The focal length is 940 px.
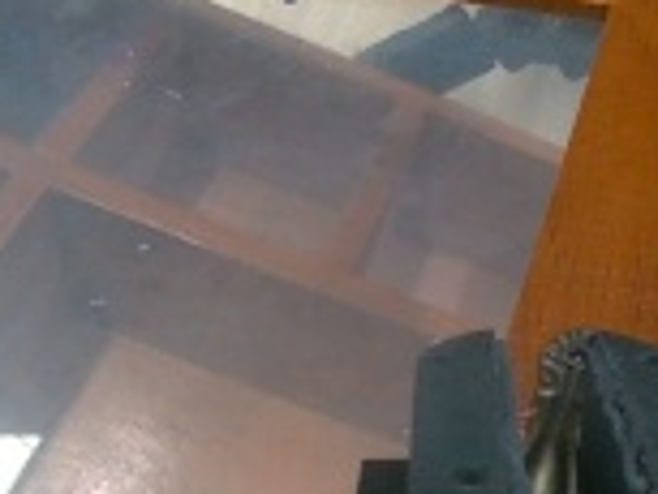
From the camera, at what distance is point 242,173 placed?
0.202m

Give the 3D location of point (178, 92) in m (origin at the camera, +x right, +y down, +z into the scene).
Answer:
(-0.033, -0.034, 0.220)

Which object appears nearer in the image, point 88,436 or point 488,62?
point 88,436

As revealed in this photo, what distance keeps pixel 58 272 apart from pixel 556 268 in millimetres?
95

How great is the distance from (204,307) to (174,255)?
0.015 metres

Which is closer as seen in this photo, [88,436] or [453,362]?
[453,362]

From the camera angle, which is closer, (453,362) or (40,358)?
(453,362)

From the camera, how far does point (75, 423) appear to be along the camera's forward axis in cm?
16.5

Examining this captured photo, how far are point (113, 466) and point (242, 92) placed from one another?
0.314ft

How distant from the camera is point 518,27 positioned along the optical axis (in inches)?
8.81

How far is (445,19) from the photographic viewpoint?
22.9 cm

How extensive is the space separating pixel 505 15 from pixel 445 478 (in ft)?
0.560

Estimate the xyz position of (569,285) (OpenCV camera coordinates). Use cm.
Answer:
(4.2, 0.7, 15.8)

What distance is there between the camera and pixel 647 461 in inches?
3.00

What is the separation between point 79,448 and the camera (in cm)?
16.0

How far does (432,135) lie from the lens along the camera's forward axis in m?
0.204

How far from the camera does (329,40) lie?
8.97 inches
